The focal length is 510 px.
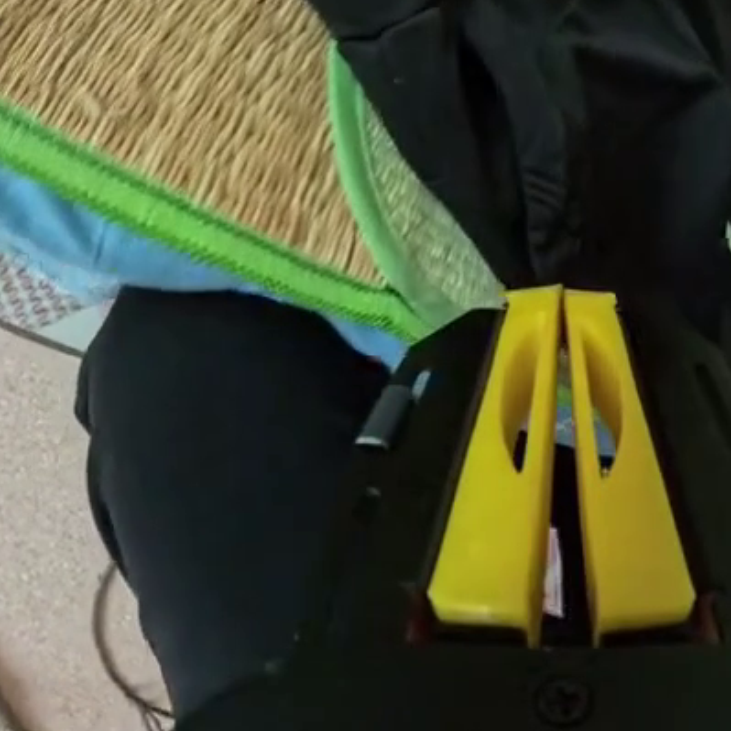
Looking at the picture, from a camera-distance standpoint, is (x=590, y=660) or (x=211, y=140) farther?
(x=211, y=140)

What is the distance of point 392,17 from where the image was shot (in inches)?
6.29

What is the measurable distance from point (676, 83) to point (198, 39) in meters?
0.272

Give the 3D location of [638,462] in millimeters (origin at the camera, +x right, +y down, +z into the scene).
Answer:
(42, 16, 73)

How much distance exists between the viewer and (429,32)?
6.34 inches

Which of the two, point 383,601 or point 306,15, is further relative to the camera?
point 306,15

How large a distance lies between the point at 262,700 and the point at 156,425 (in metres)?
0.126

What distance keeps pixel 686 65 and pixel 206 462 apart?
1.087 ft

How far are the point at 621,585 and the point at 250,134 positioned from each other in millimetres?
151

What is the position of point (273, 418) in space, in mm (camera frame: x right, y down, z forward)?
(-30, 17, 171)

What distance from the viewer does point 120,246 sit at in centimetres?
14.5

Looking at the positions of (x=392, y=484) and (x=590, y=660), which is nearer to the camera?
(x=590, y=660)

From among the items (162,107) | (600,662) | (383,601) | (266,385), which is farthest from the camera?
(266,385)

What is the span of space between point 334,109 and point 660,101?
217 mm

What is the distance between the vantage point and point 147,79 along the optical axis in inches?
5.21

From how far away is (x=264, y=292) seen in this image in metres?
0.170

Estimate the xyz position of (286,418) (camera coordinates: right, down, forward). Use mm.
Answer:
(-26, 17, 172)

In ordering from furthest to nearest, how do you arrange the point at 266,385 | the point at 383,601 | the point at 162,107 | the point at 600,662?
the point at 266,385, the point at 162,107, the point at 383,601, the point at 600,662

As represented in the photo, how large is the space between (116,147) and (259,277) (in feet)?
0.181

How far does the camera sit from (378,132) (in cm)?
17.1

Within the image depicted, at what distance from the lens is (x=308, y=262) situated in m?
0.162

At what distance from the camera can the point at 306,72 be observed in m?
0.156

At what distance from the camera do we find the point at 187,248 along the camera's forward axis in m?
0.144
